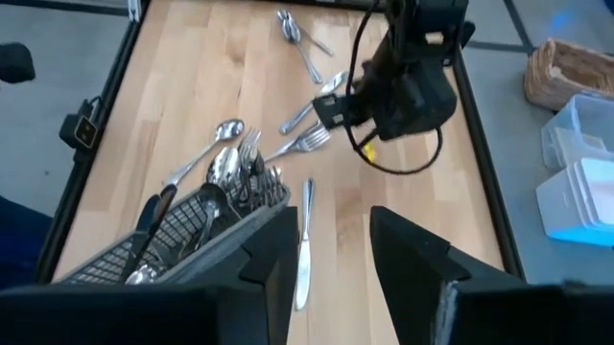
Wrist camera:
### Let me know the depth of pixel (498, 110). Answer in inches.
approximately 71.9 inches

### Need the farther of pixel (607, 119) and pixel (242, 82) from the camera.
pixel (607, 119)

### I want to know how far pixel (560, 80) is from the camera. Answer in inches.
approximately 65.5 inches

